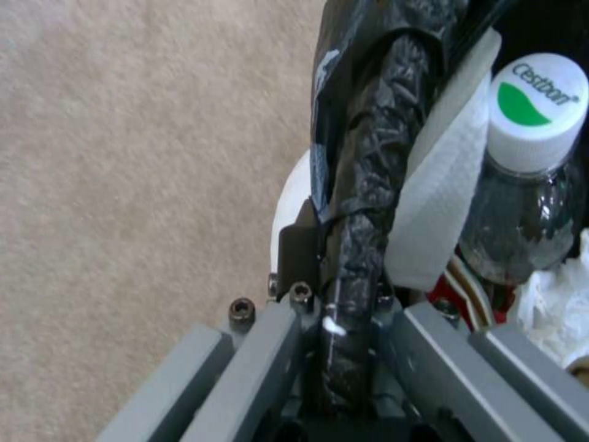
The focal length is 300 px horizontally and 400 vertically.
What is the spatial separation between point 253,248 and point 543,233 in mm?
339

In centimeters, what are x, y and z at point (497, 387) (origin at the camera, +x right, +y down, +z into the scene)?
(4.5, 2.8, 6.7)

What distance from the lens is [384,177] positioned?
0.088 m

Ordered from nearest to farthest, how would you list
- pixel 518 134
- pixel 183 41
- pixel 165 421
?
pixel 165 421 < pixel 518 134 < pixel 183 41

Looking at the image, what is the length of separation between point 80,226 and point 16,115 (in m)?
0.123

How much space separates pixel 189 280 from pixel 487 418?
369mm

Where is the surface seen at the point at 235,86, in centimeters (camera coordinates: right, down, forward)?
(-9.1, -15.6, 46.8)

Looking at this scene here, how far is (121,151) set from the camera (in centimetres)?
38.6

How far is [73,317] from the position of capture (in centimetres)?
33.3

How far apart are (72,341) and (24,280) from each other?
71mm

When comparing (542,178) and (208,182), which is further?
(208,182)

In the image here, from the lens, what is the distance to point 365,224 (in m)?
0.088

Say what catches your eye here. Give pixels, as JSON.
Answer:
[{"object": "clear bottle", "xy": [527, 203]}]

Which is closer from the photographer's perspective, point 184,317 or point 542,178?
point 542,178

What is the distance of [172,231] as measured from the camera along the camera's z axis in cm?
39.0

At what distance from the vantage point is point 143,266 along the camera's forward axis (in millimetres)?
370

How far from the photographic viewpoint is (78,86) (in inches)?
15.05

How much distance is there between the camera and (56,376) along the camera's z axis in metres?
0.317
